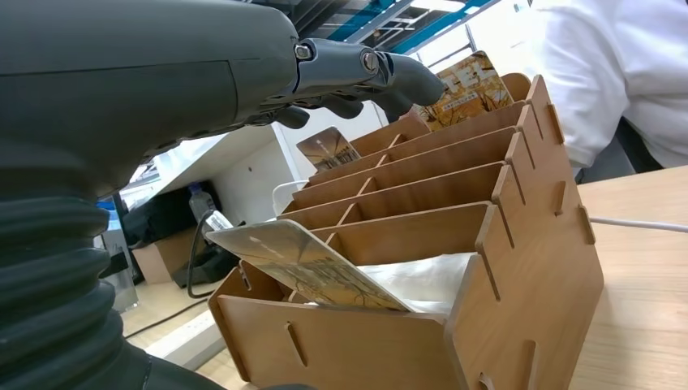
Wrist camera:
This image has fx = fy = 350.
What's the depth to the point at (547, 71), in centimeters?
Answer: About 53.1 cm
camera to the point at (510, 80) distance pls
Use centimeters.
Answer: About 20.1 cm
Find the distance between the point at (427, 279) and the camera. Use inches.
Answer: About 6.0 in
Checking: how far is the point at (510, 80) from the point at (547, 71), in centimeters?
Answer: About 41.3 cm
